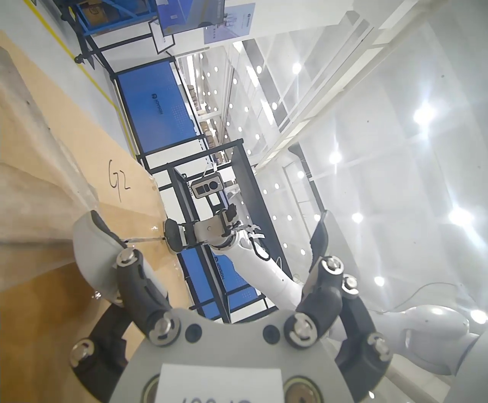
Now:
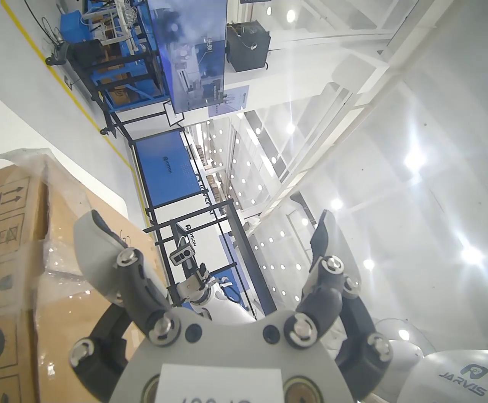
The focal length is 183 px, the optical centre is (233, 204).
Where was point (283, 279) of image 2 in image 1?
[274, 229]
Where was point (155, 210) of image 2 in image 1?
[147, 156]
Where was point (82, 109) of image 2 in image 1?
[51, 31]
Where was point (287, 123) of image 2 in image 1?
[293, 62]
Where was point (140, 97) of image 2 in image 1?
[121, 15]
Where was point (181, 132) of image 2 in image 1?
[171, 63]
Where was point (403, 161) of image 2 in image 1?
[412, 116]
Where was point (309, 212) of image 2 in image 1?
[306, 165]
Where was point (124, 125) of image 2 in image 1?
[103, 52]
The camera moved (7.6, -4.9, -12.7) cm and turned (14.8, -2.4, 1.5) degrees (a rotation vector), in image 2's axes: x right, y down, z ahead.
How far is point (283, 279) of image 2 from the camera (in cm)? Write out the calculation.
In image 1: (274, 229)
Lens distortion: small
Without the rotation = (274, 229) rotated by (-14.8, 2.4, -1.5) degrees = (287, 279)
Disparity in x = 287 - 283 = 4 px, too small to triangulate
Depth ≈ 634.2 cm
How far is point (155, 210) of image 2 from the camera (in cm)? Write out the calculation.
In image 1: (147, 156)
Lens distortion: small
Without the rotation = (147, 156) rotated by (-14.8, 2.4, -1.5) degrees = (158, 207)
Disparity in x = 158 - 155 = 3 px, too small to triangulate
Depth ≈ 321.7 cm
